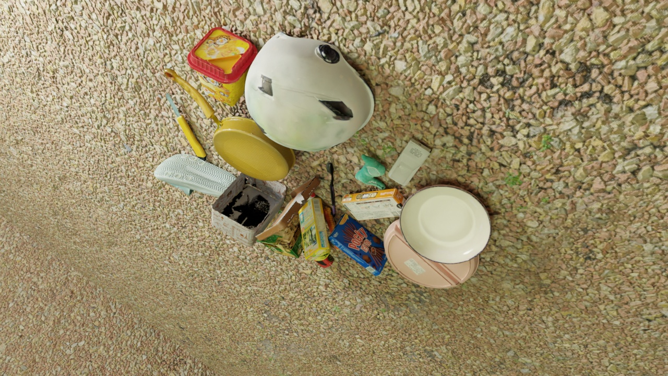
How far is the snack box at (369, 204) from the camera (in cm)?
111.8
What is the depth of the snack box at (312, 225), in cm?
122.3
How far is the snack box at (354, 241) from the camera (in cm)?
121.0
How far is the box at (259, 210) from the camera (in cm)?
120.2
